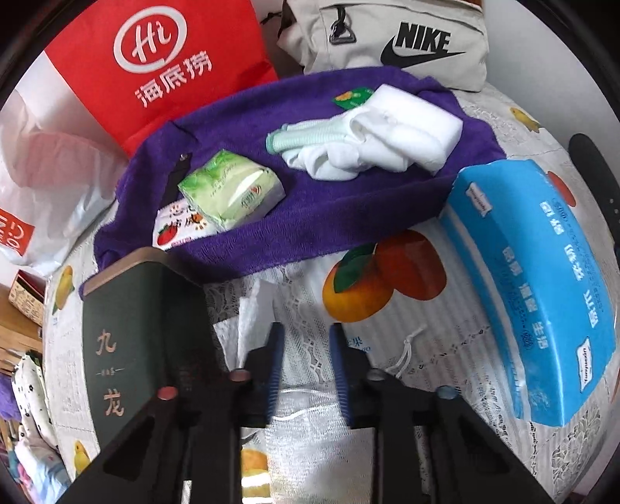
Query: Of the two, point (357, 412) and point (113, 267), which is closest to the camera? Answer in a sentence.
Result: Measured from the camera, the closer of point (357, 412) and point (113, 267) is point (357, 412).
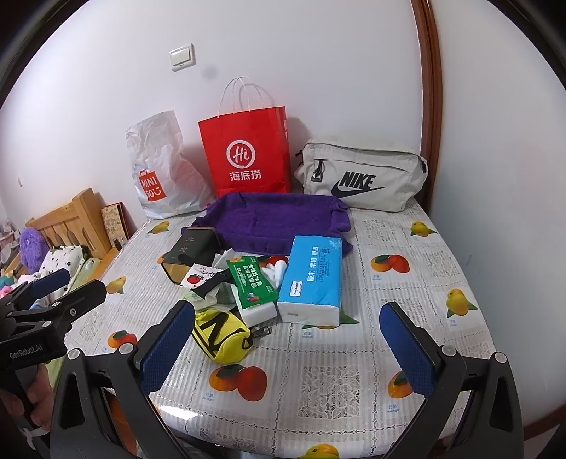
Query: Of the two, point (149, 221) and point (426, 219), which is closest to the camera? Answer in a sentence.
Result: Measured from the camera, the closer of point (149, 221) and point (426, 219) is point (426, 219).
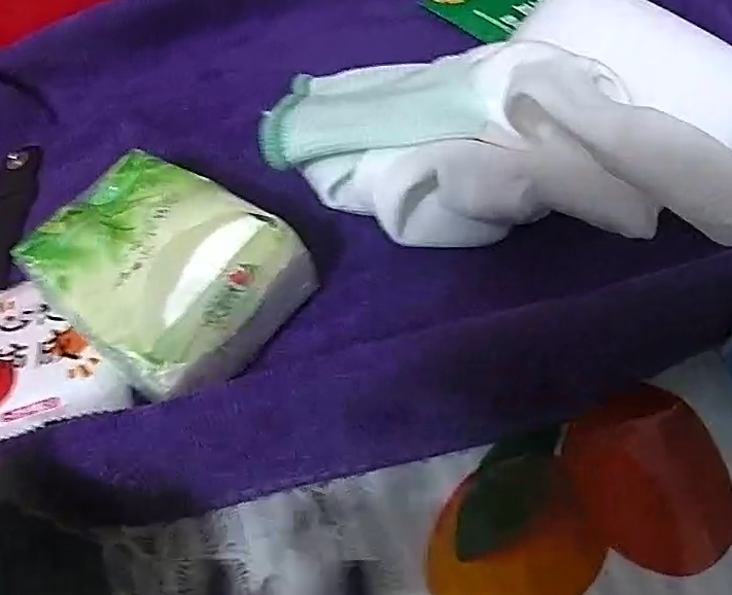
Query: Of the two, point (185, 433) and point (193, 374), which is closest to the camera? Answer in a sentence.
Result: Measured from the camera, the closer of point (185, 433) and point (193, 374) is point (185, 433).
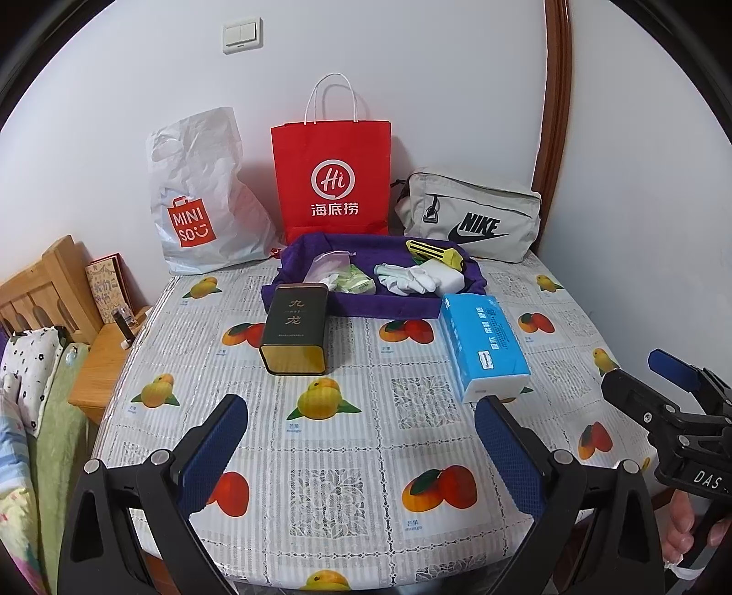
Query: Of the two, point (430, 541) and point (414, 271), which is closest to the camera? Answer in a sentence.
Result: Measured from the camera, the closer of point (430, 541) and point (414, 271) is point (430, 541).
